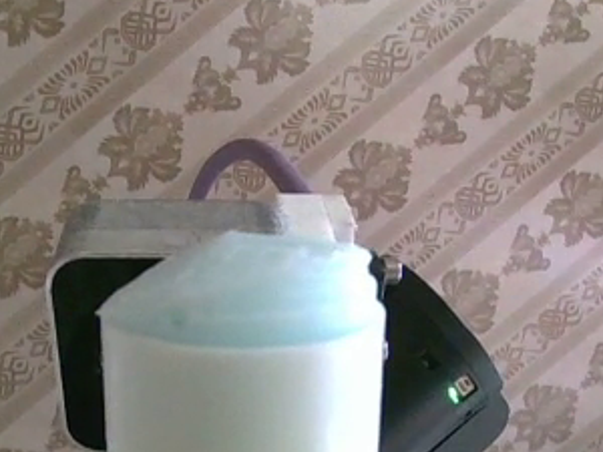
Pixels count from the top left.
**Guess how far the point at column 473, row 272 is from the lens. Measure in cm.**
71.4 centimeters

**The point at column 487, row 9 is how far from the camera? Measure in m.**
0.695 meters

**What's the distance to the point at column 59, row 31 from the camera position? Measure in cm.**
61.0 centimeters

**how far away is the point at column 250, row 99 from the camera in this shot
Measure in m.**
0.652 meters

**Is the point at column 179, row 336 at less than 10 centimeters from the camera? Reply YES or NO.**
YES

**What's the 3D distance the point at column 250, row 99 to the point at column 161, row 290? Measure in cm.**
60.1 centimeters

